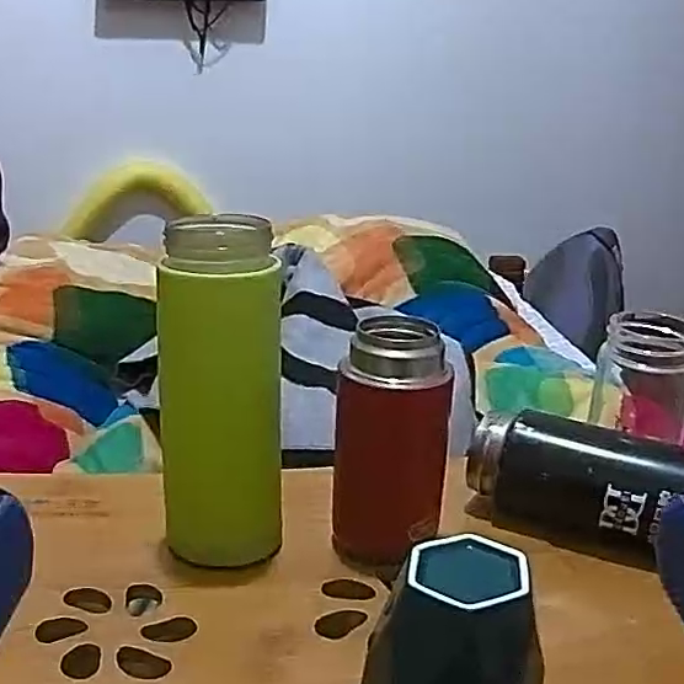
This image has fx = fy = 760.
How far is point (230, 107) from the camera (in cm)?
184.2
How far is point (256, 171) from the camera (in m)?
1.910
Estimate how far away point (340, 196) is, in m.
1.981
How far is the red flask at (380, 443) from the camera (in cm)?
39.3
